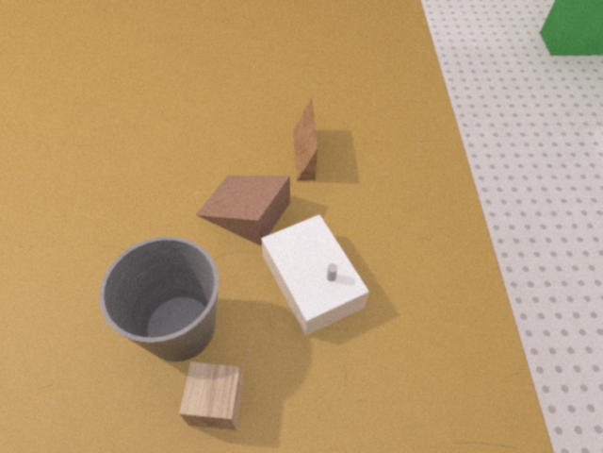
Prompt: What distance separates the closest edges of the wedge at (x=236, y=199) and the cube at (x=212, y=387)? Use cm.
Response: 12

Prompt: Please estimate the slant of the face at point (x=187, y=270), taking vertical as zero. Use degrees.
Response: 10

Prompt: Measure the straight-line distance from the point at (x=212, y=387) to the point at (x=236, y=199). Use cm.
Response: 18

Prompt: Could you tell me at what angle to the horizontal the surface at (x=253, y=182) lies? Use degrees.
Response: 30

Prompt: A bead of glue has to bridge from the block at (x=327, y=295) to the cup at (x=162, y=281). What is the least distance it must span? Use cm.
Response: 6

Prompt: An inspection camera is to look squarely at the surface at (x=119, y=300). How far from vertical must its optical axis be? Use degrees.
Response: 80

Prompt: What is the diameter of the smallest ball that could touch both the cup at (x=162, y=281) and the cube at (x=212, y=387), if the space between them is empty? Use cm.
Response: 1

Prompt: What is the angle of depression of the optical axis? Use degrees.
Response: 56

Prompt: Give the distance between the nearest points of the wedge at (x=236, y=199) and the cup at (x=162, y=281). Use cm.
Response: 6

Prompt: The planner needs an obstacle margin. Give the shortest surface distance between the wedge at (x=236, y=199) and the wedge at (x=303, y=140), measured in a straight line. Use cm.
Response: 3

